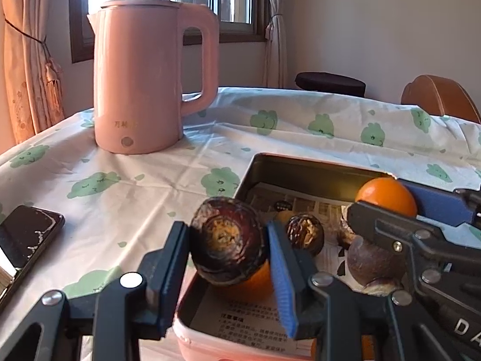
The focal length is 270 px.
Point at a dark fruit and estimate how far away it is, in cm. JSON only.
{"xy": [226, 247], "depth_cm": 11.0}
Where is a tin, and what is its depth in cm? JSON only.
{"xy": [306, 167], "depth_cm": 26.5}
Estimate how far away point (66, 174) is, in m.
0.31
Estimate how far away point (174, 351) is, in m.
0.13
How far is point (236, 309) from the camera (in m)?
0.16
